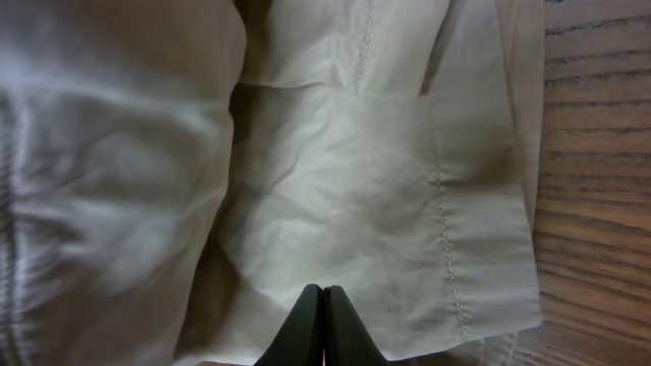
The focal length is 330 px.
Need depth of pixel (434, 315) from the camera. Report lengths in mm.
154 mm, roughly.
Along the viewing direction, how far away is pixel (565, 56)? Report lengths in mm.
About 110 mm.
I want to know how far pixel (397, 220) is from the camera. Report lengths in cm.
15.2 cm.
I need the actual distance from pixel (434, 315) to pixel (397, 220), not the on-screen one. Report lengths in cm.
Best guess: 4.9 cm.
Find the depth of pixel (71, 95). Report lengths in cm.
About 11.8 cm.
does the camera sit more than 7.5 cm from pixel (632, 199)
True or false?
true
